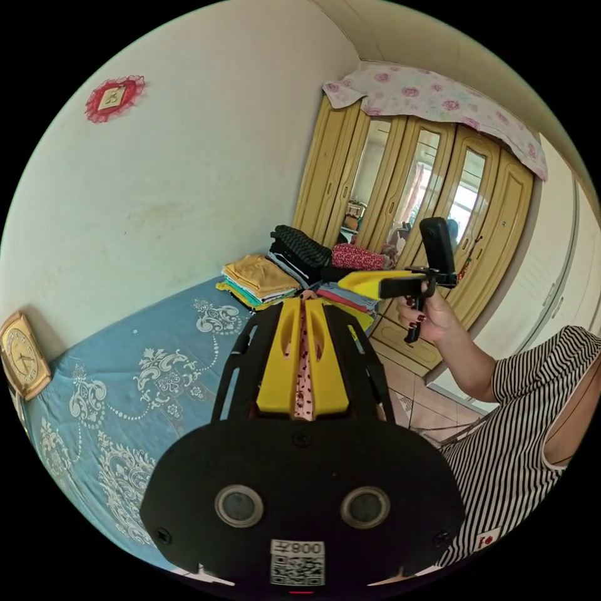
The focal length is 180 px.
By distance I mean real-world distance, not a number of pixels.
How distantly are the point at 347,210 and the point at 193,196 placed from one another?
4.054 ft

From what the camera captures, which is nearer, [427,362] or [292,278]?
[292,278]

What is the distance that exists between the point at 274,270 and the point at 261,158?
881 mm

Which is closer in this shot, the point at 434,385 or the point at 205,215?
the point at 205,215

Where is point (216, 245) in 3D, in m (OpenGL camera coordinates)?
(-0.620, 0.433, -1.135)

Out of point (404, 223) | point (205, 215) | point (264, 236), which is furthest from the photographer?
point (264, 236)

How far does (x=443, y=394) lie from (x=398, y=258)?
1.69 metres

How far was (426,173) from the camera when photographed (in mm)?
934

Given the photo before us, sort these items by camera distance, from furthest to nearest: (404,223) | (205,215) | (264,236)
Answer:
1. (264,236)
2. (404,223)
3. (205,215)

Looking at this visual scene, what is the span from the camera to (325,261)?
1300 mm

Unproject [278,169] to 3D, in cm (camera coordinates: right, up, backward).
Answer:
(-20.1, 114.9, -122.3)

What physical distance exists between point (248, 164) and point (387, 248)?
4.226 feet

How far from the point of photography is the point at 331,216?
1.49 m

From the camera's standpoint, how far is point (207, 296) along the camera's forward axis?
1069mm

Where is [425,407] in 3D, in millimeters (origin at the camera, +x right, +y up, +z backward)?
(1282, -1055, -1389)

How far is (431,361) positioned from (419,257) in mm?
1182

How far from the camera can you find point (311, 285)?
1.35 meters

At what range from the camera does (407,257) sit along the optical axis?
1.30 metres

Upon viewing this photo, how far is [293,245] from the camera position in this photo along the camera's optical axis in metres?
1.25

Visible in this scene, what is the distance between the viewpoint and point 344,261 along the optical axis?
4.010 feet

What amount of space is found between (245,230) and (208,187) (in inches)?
19.21

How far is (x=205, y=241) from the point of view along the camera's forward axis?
1036 mm
